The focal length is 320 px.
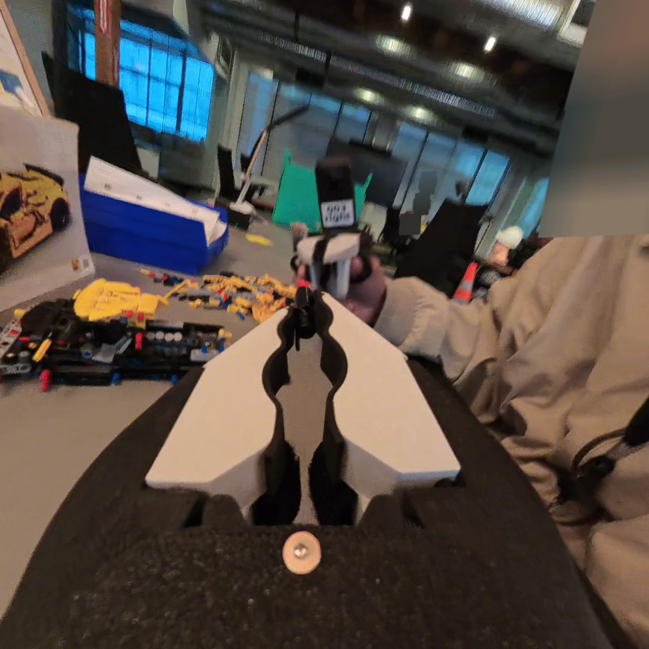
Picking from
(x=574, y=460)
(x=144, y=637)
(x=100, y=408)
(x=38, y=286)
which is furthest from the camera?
(x=38, y=286)

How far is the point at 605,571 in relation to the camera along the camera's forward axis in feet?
0.795

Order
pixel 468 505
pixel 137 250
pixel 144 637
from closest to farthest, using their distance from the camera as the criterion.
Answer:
pixel 144 637, pixel 468 505, pixel 137 250

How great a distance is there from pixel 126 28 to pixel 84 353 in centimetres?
700.2

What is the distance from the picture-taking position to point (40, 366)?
0.245m

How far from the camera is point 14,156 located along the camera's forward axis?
31.5 centimetres

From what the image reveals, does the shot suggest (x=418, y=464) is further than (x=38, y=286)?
No

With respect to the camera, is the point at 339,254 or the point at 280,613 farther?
the point at 339,254

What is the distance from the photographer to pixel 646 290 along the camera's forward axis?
1.031 ft

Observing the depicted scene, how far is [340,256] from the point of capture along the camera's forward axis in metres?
0.292

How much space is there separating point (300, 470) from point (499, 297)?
1.280 feet

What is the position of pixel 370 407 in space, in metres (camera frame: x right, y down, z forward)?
(0.011, 0.021, 0.081)

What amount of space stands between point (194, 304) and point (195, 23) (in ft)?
20.562

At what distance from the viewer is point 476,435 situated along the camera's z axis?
2.94 inches

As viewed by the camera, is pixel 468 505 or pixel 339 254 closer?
pixel 468 505

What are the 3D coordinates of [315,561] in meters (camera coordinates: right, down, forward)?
(-0.002, 0.039, 0.051)

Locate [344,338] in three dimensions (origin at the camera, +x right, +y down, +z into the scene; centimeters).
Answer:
(0.6, 0.5, 10.6)

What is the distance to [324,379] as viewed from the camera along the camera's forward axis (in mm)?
387

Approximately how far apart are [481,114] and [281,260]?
5.914 metres

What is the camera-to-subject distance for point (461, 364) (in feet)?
1.551

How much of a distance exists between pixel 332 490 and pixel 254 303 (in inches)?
12.80

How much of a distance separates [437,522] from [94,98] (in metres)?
1.739

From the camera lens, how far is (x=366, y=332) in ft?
0.362
